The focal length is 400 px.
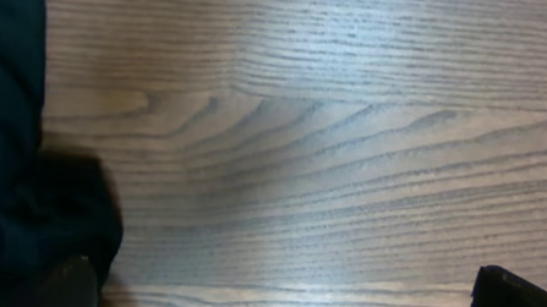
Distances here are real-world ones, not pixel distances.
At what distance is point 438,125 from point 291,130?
0.093 metres

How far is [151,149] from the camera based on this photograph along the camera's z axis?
239mm

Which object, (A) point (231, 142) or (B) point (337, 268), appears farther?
(B) point (337, 268)

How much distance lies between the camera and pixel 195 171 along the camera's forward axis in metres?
0.244

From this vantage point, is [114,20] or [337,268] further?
[337,268]

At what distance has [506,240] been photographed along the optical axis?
0.875ft

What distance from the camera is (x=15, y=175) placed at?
8.35 inches

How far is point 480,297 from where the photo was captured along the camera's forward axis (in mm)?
92

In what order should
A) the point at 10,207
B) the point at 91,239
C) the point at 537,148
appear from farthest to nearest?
the point at 537,148 → the point at 91,239 → the point at 10,207

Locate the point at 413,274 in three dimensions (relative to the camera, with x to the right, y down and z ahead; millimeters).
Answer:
(94, 82, 268)

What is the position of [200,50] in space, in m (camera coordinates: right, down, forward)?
(-0.042, -0.059, 0.228)

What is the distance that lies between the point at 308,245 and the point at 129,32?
0.552 feet

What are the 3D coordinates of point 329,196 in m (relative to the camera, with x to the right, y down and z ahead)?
(0.036, 0.027, 0.252)

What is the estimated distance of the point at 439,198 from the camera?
257 mm

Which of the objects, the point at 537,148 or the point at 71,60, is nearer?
the point at 71,60

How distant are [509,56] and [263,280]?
0.211 m

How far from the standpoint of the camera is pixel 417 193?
0.255m

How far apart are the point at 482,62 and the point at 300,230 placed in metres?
0.155

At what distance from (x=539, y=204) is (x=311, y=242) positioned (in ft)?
0.514

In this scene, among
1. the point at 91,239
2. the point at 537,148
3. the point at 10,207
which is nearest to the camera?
the point at 10,207

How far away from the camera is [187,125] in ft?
0.777

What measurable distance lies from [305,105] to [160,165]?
94 mm

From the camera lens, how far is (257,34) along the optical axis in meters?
0.227
